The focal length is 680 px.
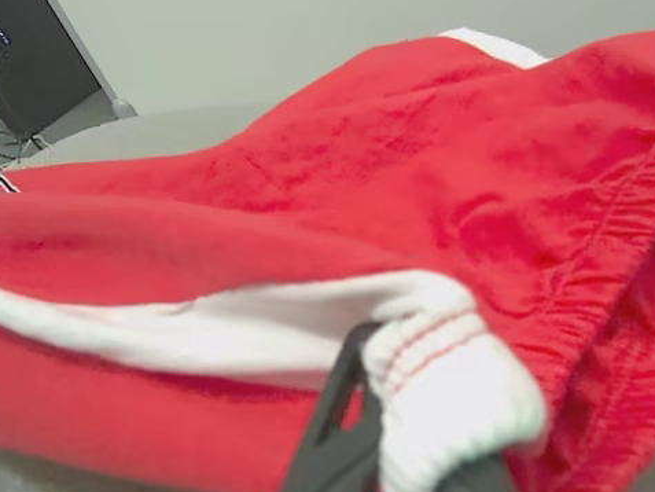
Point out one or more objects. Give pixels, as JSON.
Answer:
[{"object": "elastic waistband", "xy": [628, 230]}]

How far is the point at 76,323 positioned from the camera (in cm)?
16.6

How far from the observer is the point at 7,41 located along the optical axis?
1.955 m

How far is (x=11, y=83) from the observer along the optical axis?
6.449 feet

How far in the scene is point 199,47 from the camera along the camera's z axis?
0.918 metres

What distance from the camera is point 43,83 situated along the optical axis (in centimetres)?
204.8

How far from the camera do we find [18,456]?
228 mm
